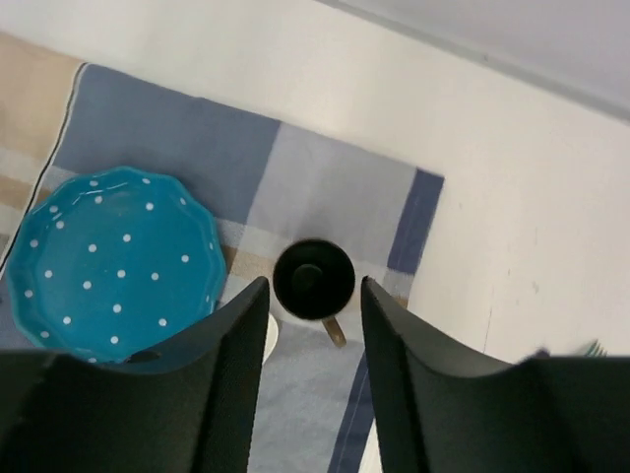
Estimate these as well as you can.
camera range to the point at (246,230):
39.1 centimetres
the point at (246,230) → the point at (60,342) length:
20.1 centimetres
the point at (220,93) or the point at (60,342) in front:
the point at (60,342)
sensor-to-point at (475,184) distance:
42.3 centimetres
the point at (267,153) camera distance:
40.3 centimetres
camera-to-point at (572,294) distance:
41.6 centimetres
